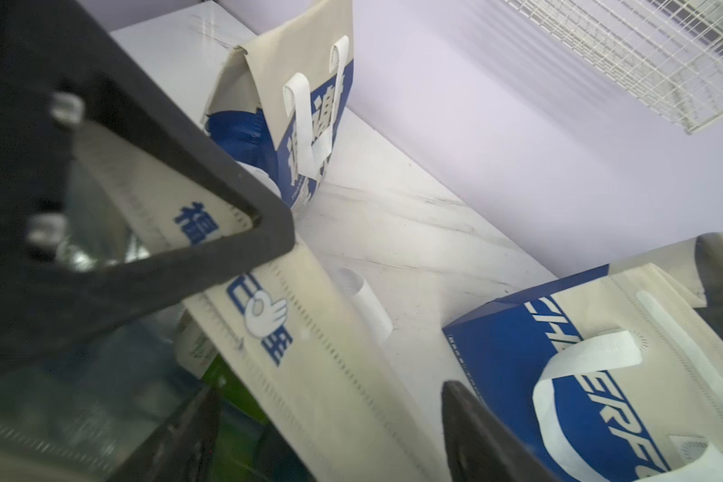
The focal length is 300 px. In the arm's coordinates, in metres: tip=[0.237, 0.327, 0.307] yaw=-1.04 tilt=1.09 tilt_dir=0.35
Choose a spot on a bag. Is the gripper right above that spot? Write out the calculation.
Bag: at (648, 427)
Going straight down, the gripper lands at: (327, 400)
Error right in the picture ~ 0.328 m
Error up in the picture ~ 0.003 m
Picture right, in the arm's axes = (cos(yaw), sin(yaw)) = (cos(-1.04), sin(-1.04)) = (0.506, -0.862)
Picture up, in the arm's axes = (-sin(yaw), cos(yaw)) = (0.862, 0.506)
Move = error right * picture right + error up * picture up = 0.328 * (0.506, -0.862) + 0.003 * (0.862, 0.506) = (0.169, -0.281) m
Goal = tip + move = (0.237, 0.327) + (0.169, -0.281) = (0.406, 0.046) m
Length of the move = sqrt(0.169**2 + (-0.281)**2) = 0.328 m
Lined up (within 0.02 m)? 0.328 >= 0.02, so no
